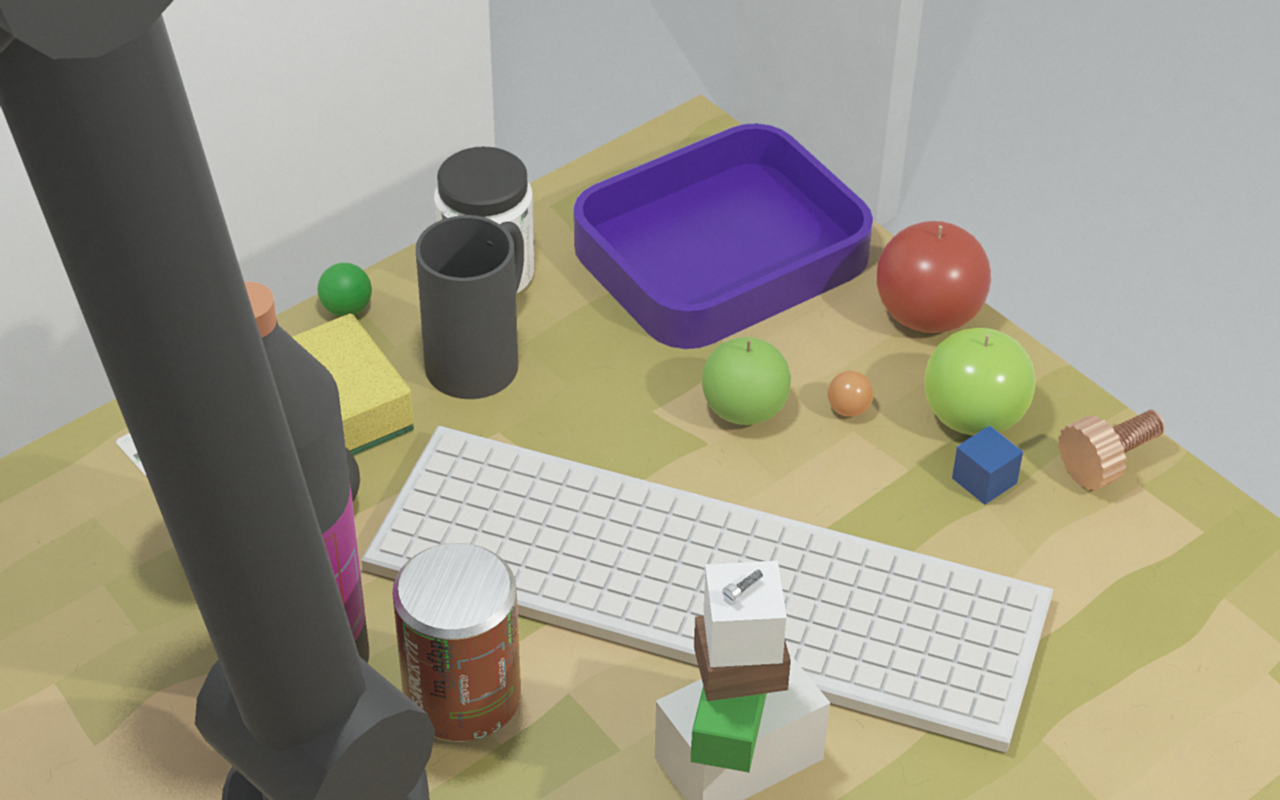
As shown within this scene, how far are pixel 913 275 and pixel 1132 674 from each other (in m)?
0.334

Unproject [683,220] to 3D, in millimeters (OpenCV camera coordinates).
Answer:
(33, -138, 1748)

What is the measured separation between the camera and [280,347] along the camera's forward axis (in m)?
1.248

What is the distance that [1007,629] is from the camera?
4.782 ft

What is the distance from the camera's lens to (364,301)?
165.7cm

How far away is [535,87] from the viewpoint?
10.852ft

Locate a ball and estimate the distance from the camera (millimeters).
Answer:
(850, 393), 1585 millimeters

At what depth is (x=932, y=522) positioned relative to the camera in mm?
1539

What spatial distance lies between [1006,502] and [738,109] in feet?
5.694

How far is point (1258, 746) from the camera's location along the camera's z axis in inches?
55.63

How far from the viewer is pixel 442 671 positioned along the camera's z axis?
1.354 m

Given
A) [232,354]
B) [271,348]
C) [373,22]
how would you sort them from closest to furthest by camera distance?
[232,354]
[271,348]
[373,22]

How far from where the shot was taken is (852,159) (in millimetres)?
3058

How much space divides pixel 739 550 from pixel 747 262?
29.8cm

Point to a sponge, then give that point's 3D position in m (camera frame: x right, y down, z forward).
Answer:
[361, 383], at (-0.192, -0.011, 1.568)

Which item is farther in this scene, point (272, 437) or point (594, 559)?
point (594, 559)

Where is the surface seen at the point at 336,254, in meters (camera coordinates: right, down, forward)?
(-0.287, -0.137, 2.151)

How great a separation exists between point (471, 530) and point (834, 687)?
265mm

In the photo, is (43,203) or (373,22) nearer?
(43,203)
